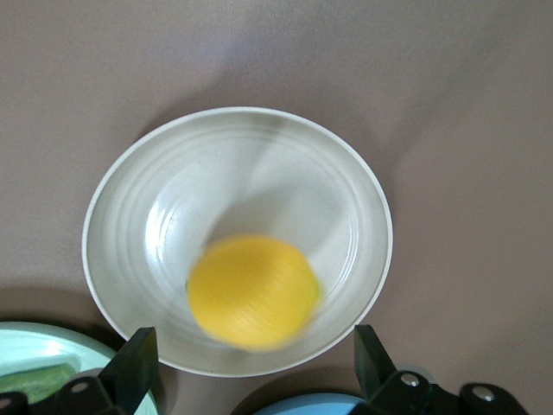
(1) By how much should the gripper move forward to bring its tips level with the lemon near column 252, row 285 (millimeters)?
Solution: 35 mm.
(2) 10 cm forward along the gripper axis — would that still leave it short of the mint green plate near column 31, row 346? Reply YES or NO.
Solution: NO.
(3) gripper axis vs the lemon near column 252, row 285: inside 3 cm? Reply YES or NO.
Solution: YES.
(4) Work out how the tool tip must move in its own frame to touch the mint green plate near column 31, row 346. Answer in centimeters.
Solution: Left by 17.0 cm; down by 5.0 cm; forward by 7.6 cm.
